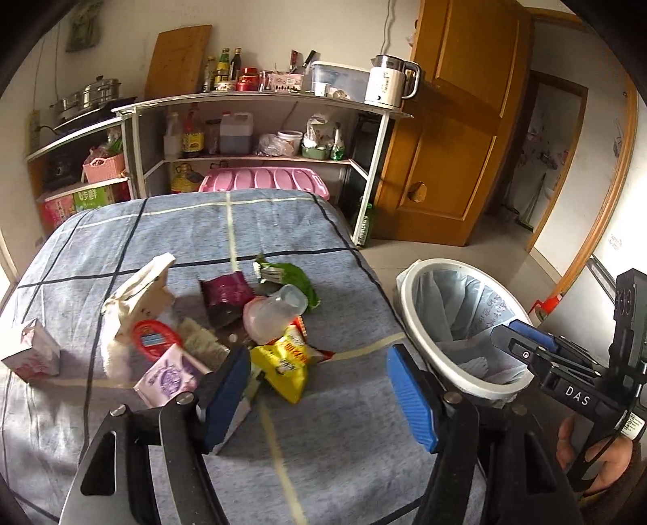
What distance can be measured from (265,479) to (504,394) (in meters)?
0.255

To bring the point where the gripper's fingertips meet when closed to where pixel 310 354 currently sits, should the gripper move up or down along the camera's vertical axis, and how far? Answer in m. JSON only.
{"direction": "down", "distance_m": 0.021}

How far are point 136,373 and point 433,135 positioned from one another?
1.376 m

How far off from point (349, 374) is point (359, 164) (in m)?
1.221

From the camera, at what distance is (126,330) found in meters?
0.154

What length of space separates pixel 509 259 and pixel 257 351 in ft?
7.185

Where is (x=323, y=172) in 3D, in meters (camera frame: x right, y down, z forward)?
(0.014, -0.629, 1.319)

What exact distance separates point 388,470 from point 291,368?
0.113 metres

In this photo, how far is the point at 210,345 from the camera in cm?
18.0

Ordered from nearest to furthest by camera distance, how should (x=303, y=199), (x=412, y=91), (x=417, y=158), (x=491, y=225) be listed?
1. (x=303, y=199)
2. (x=412, y=91)
3. (x=417, y=158)
4. (x=491, y=225)

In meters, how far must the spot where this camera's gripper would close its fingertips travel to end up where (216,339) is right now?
0.097

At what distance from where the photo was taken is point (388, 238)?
1405 mm

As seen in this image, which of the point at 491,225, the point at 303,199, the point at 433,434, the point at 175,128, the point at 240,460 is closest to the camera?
the point at 433,434

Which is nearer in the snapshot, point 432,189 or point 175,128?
point 175,128

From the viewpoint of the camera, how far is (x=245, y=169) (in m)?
1.092

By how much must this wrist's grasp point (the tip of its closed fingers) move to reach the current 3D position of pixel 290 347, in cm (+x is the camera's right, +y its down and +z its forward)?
(-2.3, 1.5, 5.6)

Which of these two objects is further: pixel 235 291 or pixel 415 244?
pixel 415 244

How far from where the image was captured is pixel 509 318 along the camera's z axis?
0.333 metres

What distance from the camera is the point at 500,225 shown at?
218.5 centimetres

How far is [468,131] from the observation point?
97.6 centimetres

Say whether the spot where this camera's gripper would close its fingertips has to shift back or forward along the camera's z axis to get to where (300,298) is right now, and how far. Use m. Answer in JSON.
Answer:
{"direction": "forward", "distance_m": 0.068}

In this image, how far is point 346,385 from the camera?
197 millimetres

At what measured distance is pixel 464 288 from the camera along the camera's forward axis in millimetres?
388

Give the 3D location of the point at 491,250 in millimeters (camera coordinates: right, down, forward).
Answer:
(1382, -259, 1653)

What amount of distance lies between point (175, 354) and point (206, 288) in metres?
0.077

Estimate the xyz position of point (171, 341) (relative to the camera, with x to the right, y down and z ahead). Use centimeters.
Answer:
(-12.3, 4.8, 17.5)

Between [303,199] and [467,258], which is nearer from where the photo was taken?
[303,199]
